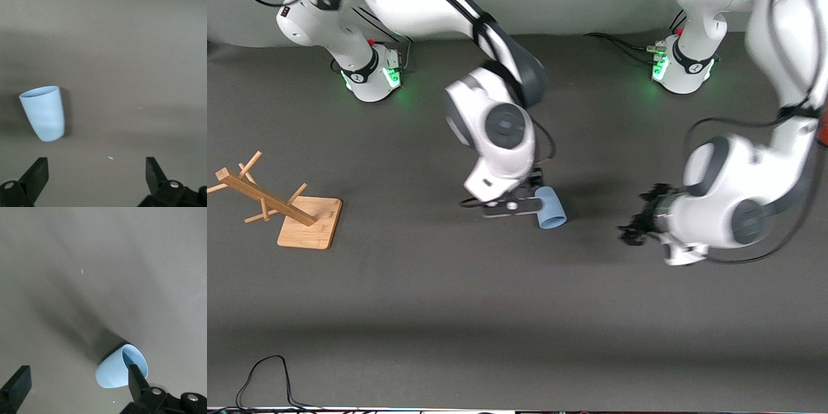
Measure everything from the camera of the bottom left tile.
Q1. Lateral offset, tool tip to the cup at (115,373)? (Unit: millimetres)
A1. 59 millimetres to the right

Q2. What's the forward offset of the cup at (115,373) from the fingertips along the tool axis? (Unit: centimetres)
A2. ~15.7 centimetres

